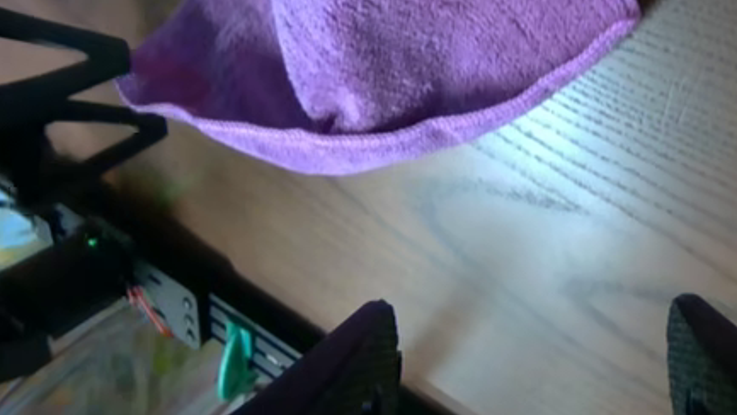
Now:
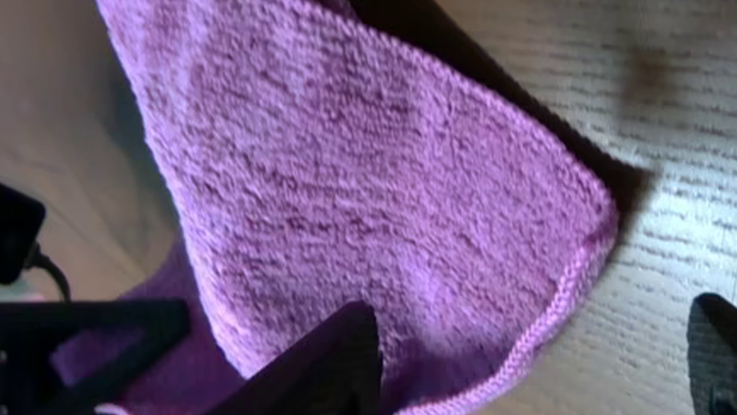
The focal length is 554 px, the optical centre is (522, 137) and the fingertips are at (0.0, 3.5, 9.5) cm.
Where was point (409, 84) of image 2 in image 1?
out of view
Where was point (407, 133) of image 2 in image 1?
out of view
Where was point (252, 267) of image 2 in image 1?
[364, 6]
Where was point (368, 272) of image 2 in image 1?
[431, 35]
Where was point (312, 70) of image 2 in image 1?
out of view
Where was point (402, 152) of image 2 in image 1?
out of view
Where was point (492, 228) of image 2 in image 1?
[543, 17]
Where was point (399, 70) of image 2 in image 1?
out of view
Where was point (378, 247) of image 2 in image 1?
[447, 17]
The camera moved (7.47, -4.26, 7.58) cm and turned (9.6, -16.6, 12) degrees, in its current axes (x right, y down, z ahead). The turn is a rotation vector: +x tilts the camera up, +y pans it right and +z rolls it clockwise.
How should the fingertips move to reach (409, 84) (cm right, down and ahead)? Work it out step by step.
Same point in image 1: out of view, so can't triangulate
Estimated depth ≈ 13.1 cm
Right of the camera = (x - centre x) · depth / focal length = (409 - 522) · 13.1 / 554 = -2.7 cm
Down from the camera = (y - centre y) · depth / focal length = (84 - 137) · 13.1 / 554 = -1.3 cm
Offset = (right, down, depth) - fingertips = (-2.7, -1.3, 13.1) - (0.0, 3.5, 9.5) = (-2.7, -4.8, 3.6) cm
Would closing now pinch that exact spot? no
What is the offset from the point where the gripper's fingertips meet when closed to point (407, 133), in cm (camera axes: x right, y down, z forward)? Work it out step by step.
Same point in image 1: out of view, so can't triangulate
Estimated depth ≈ 13.9 cm
Right of the camera = (x - centre x) · depth / focal length = (407 - 522) · 13.9 / 554 = -2.9 cm
Down from the camera = (y - centre y) · depth / focal length = (133 - 137) · 13.9 / 554 = -0.1 cm
Offset = (right, down, depth) - fingertips = (-2.9, -0.1, 13.9) - (0.0, 3.5, 9.5) = (-2.9, -3.6, 4.4) cm
Would closing now pinch that exact spot? no
